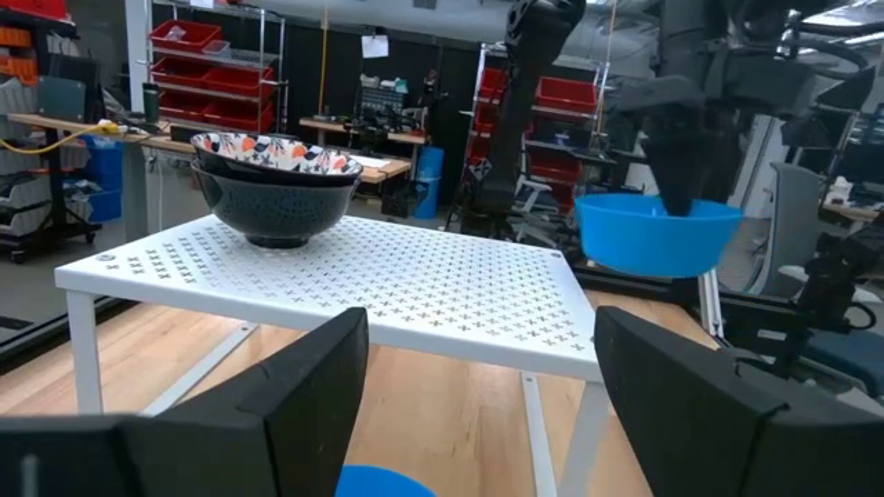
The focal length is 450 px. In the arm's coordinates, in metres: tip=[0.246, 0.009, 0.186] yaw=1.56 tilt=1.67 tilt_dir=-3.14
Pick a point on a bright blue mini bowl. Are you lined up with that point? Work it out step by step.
Bright blue mini bowl: at (645, 242)
Going straight down, the gripper lands: below the picture
Offset right in the picture ≈ 0.135 m
Offset up in the picture ≈ 0.207 m
Picture right, in the arm's axes = (cos(yaw), sin(yaw)) = (cos(1.56), sin(1.56)) = (0.011, 1.000)
Picture up, in the arm's axes = (-sin(yaw), cos(yaw)) = (-1.000, 0.011)
Move = offset right * picture right + offset up * picture up = 0.135 * (0.011, 1.000) + 0.207 * (-1.000, 0.011) = (-0.206, 0.137) m
Goal = tip + move = (0.246, 0.009) + (-0.206, 0.137) = (0.040, 0.146) m
Length of the move = sqrt((-0.206)^2 + 0.137^2) = 0.247 m
Lined up (within 0.02 m)? 0.247 >= 0.02, so no
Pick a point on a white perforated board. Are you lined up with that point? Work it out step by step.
White perforated board: at (467, 297)
Going straight down, the gripper lands: below the picture
Offset right in the picture ≈ 0.013 m
Offset up in the picture ≈ 0.173 m
Picture right, in the arm's axes = (cos(yaw), sin(yaw)) = (cos(1.56), sin(1.56)) = (0.011, 1.000)
Picture up, in the arm's axes = (-sin(yaw), cos(yaw)) = (-1.000, 0.011)
Move = offset right * picture right + offset up * picture up = 0.013 * (0.011, 1.000) + 0.173 * (-1.000, 0.011) = (-0.173, 0.015) m
Goal = tip + move = (0.246, 0.009) + (-0.173, 0.015) = (0.073, 0.024) m
Length of the move = sqrt((-0.173)^2 + 0.015^2) = 0.174 m
Lined up (within 0.02 m)? 0.174 >= 0.02, so no
